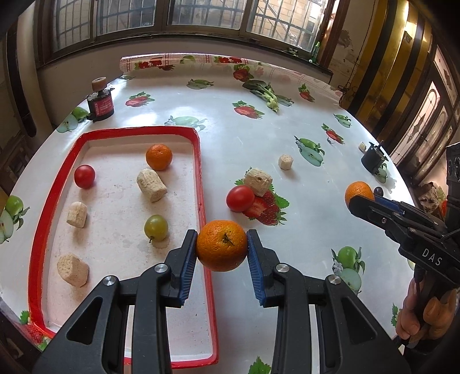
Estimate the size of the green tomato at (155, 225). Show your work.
Actual size ≈ 2.7 cm
Edges: (155, 214), (156, 241)
Size in the image = √((156 − 155)² + (241 − 214)²) = 27 px
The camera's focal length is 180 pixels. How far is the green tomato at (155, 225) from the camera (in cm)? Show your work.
Depth = focal length × actual size / size in the image = 180 × 2.7 / 27 = 18.0 cm
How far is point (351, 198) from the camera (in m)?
0.131
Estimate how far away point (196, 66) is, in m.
0.481
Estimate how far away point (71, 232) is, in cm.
15.7
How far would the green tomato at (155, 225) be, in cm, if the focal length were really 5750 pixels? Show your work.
Depth = focal length × actual size / size in the image = 5750 × 2.7 / 27 = 575.0 cm
